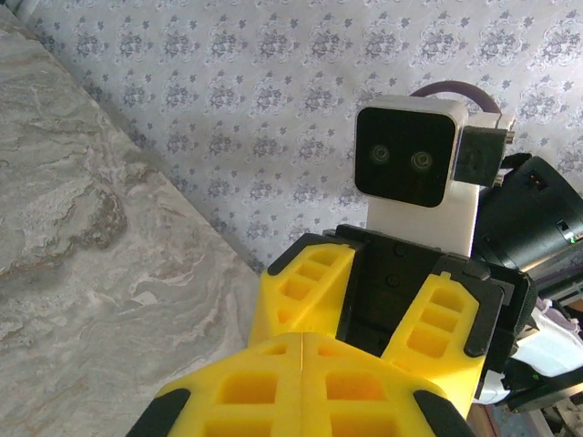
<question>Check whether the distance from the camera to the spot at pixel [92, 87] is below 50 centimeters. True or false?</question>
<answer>False.</answer>
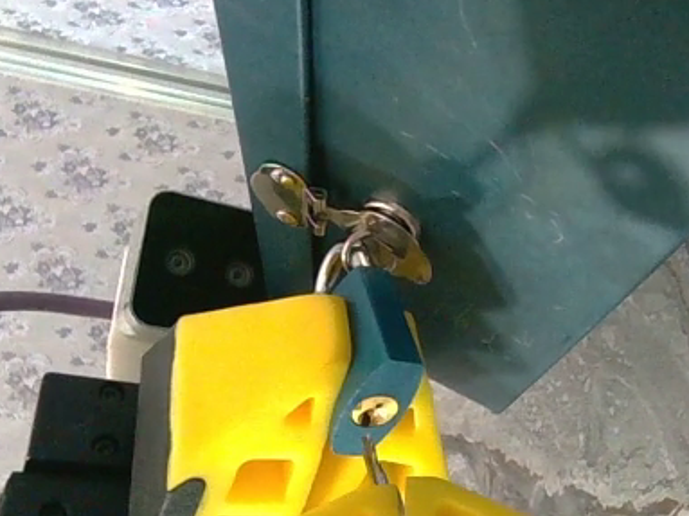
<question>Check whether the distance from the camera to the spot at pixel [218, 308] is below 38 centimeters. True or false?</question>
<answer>True.</answer>
